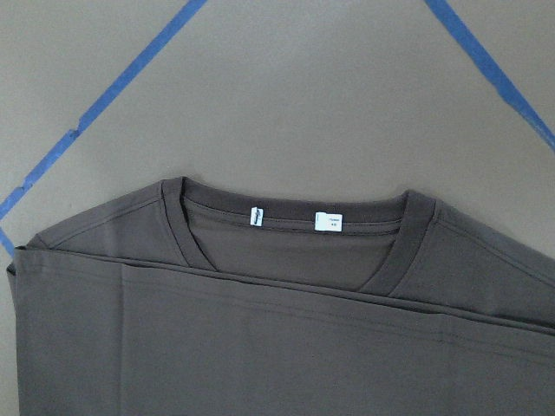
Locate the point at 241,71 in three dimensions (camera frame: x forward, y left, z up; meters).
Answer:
(0.292, 0.027, 0.099)

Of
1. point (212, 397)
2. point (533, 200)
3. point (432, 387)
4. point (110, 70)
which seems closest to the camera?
point (533, 200)

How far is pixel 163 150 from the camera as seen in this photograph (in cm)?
31.2

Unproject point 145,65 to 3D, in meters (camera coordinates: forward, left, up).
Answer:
(0.306, 0.102, 0.108)

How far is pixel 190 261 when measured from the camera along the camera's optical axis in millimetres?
322

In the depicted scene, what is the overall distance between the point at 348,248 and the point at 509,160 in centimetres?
12.0

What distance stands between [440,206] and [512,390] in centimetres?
13.7

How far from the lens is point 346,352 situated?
0.30 metres

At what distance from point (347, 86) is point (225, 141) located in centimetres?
9.6

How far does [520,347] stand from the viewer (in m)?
0.27

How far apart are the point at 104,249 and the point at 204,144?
129 millimetres

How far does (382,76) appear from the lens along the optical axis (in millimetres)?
271

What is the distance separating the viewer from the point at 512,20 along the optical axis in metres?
0.25

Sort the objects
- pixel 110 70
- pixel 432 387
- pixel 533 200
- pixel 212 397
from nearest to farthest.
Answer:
pixel 533 200 → pixel 432 387 → pixel 110 70 → pixel 212 397

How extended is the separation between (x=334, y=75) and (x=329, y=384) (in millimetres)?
229

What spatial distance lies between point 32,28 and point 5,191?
143 millimetres

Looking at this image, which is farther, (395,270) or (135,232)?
(135,232)

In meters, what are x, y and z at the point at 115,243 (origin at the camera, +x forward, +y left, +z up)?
(0.337, 0.137, -0.031)

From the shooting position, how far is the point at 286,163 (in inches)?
11.55

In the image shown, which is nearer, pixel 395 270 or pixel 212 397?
pixel 395 270

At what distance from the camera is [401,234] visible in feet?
0.92

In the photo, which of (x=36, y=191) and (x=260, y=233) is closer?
(x=260, y=233)

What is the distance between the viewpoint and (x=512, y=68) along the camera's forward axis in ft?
0.82
